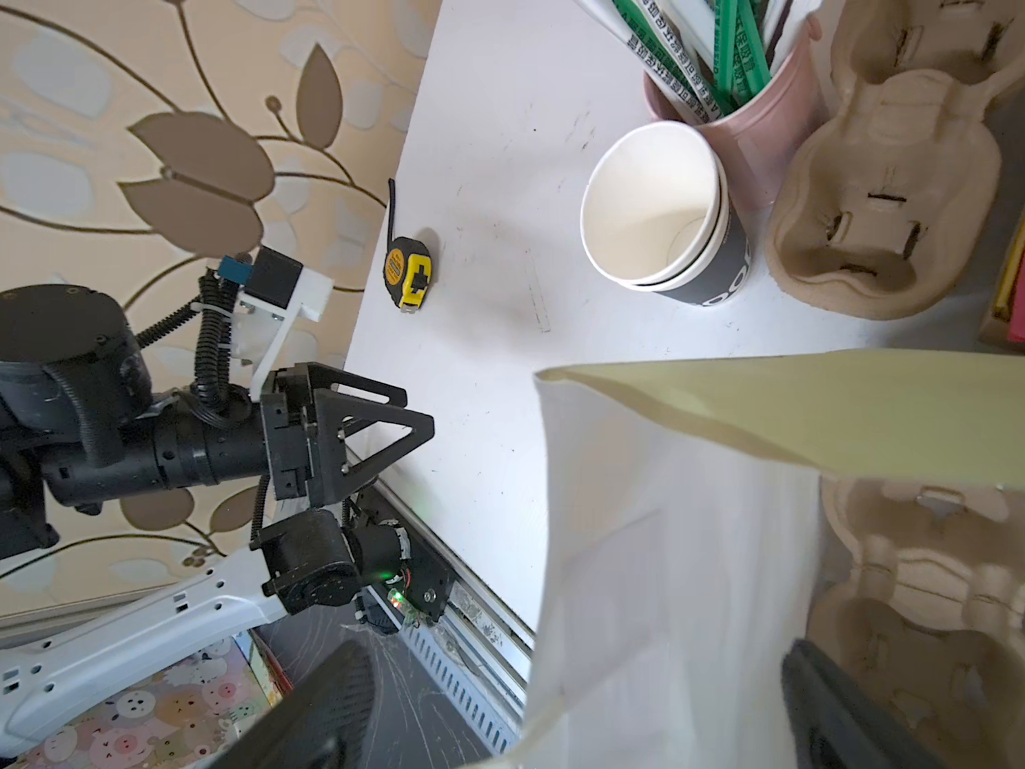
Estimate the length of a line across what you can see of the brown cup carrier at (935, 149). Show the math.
True span ≈ 8.8 cm
Endpoints: (839, 111), (998, 174)
Apparent span = √((998 - 839)² + (174 - 111)²) = 171 px
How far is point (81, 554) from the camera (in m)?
0.603
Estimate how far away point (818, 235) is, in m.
0.303
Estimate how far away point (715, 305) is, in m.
0.371
